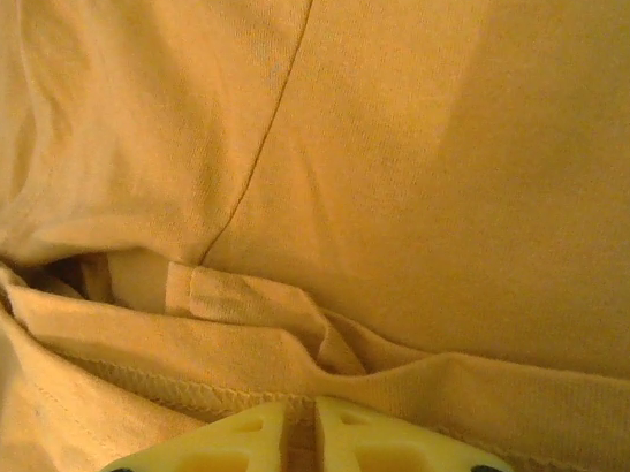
I want to know how far point column 506, row 447 is from the camera. Give it in meters. Return JSON. Answer: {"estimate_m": 0.077}
Say the depth of the orange t-shirt at column 389, row 158. Give it in meters. Return JSON. Answer: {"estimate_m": 0.096}
Which is nearer to the camera, would you say: point column 129, row 272 or point column 487, row 252? Return JSON. Answer: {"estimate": "point column 487, row 252"}
How far does point column 343, row 344 lie from the point of view of this shot? Give it in meters. Return JSON. Answer: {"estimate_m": 0.093}
Between the orange t-shirt at column 389, row 158 and point column 506, row 447, how far is it? Give it in meters. Return JSON. Answer: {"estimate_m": 0.059}
